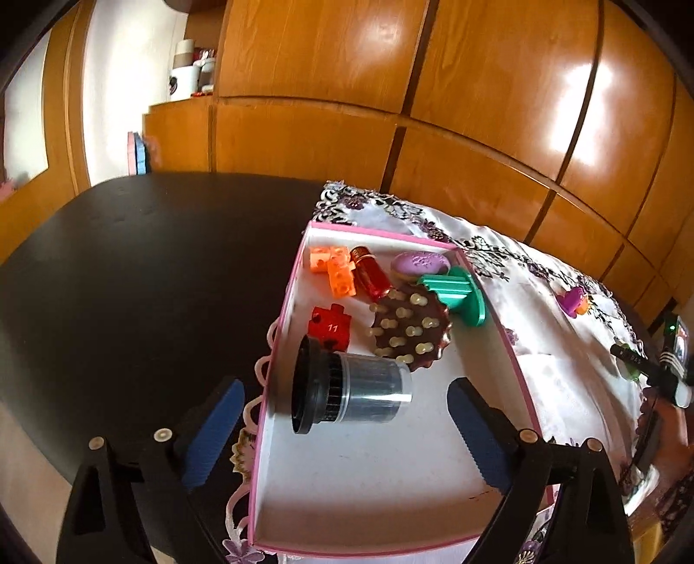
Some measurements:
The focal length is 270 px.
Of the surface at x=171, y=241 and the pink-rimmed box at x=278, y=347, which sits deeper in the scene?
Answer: The surface at x=171, y=241
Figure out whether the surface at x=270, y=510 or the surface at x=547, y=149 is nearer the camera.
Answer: The surface at x=270, y=510
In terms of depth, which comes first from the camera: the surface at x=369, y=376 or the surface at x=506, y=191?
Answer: The surface at x=369, y=376
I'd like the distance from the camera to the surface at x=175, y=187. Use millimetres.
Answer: 402 mm
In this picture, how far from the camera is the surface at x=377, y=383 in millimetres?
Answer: 141 mm
